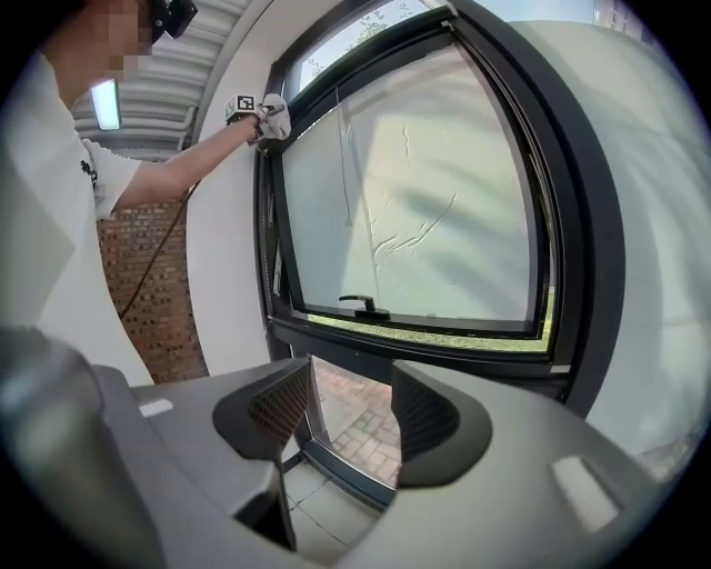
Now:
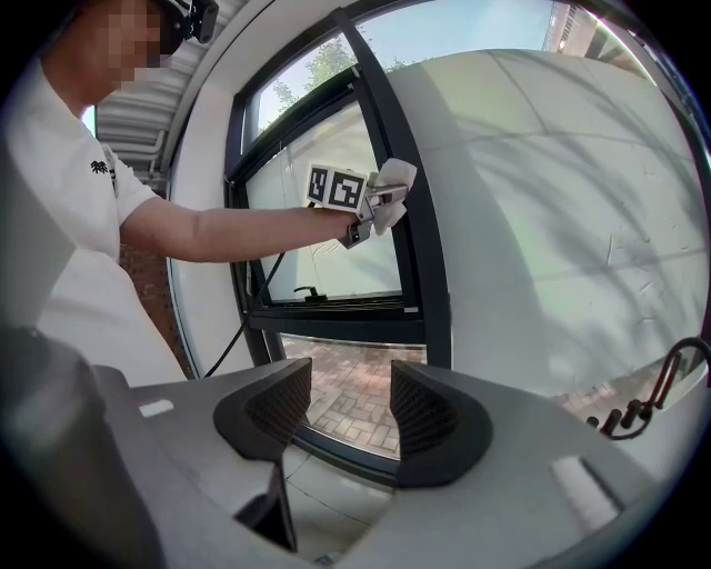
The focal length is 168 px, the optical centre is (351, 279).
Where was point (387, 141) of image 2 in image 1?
[529, 86]
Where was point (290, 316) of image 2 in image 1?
[331, 335]
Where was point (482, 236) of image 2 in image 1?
out of view
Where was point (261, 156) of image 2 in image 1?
[304, 113]
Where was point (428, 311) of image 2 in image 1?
[582, 379]
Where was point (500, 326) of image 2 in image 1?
out of view
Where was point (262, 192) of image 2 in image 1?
[306, 161]
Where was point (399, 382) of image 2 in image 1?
on the gripper
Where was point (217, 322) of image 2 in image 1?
[232, 324]
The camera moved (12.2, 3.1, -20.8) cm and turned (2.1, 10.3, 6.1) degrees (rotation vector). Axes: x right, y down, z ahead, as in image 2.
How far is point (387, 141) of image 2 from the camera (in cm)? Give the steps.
In image 1: (529, 86)
Lens distortion: too large to triangulate
Depth by eye ≈ 33.6 cm
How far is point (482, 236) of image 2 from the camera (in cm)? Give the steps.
In image 1: out of view, so can't triangulate
Depth by eye ≈ 33.7 cm
